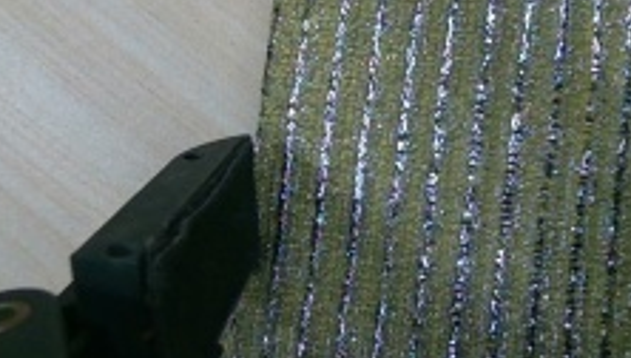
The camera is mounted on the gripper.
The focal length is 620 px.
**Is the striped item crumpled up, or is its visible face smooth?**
Its visible face is smooth, not crumpled.

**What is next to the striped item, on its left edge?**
A black gripper finger.

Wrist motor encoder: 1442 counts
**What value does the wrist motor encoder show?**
The wrist motor encoder shows 1442 counts.

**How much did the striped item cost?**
Can't tell from the photo.

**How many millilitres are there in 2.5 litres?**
There are 2500 millilitres in 2.5 litres.

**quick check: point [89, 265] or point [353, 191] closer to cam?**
point [89, 265]

